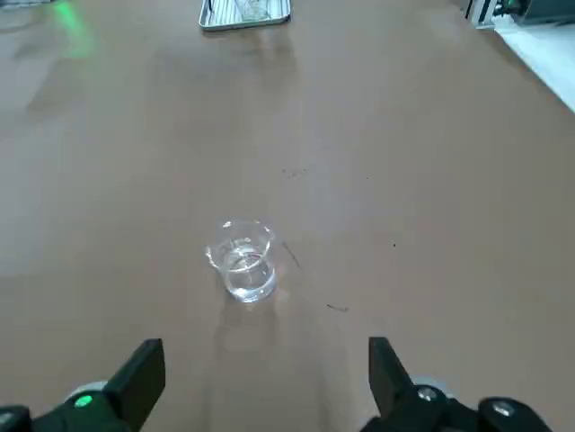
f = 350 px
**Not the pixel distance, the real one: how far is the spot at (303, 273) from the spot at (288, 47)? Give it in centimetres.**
A straight line from the spot at (303, 273) to the spot at (288, 47) would be 48.8 centimeters long.

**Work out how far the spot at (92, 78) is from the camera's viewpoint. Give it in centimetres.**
The spot at (92, 78) appears at a camera distance of 66.4 centimeters.

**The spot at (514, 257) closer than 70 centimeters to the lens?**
Yes.

